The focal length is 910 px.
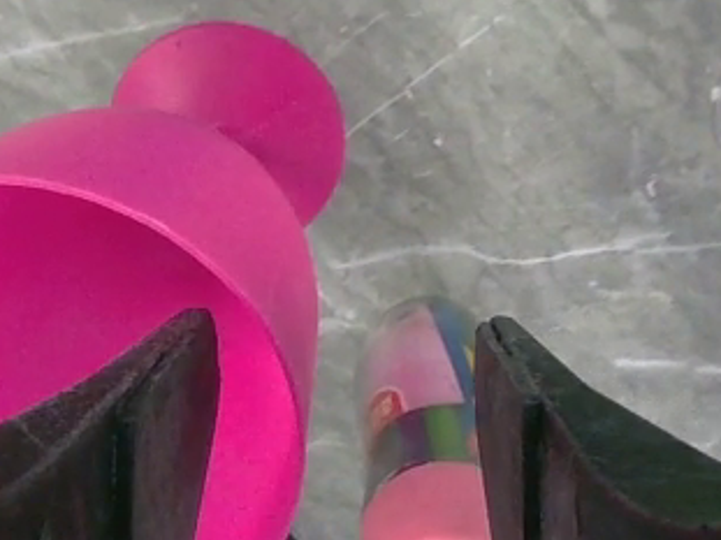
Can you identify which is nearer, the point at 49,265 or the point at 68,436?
the point at 68,436

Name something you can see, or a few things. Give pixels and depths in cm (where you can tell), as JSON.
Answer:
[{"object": "magenta wine glass", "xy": [63, 341]}, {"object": "small pink bottle", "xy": [430, 527], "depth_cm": 20.5}]

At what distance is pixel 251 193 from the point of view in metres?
0.165

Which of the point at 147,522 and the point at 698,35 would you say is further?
the point at 698,35

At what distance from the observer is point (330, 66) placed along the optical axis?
27.8 cm

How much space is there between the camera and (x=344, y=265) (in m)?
0.306

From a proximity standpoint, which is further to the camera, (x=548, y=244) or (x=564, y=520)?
(x=548, y=244)

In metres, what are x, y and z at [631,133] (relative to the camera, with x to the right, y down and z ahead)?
(0.085, -0.043, 0.283)

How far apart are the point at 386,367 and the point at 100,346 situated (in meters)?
0.098

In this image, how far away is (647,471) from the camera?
0.269ft

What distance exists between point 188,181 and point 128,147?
0.040 ft

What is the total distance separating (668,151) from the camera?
285 millimetres

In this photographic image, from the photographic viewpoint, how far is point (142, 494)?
9.8cm

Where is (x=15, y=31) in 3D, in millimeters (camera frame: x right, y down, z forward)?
(-106, -73, 277)

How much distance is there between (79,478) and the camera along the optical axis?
80 millimetres

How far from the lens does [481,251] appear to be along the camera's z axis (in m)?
0.302

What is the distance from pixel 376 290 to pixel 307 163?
0.050 meters

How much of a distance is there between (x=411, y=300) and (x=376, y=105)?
0.223 ft
